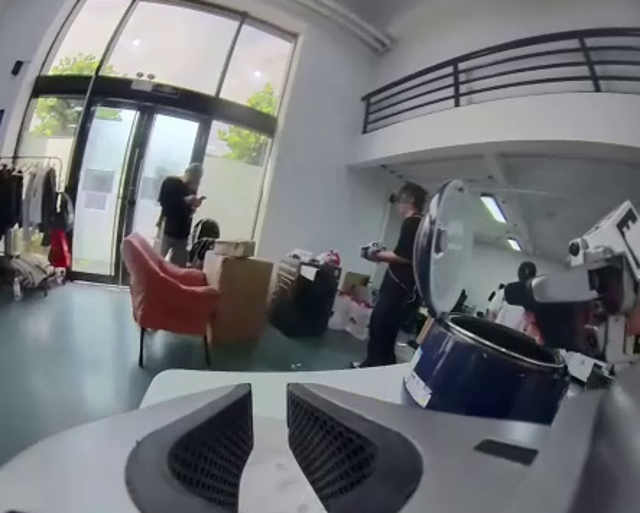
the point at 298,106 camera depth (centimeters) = 277.9
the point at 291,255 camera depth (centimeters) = 251.6
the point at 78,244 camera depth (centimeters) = 163.3
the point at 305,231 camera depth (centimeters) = 315.5
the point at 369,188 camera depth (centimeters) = 369.9
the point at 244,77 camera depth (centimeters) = 251.1
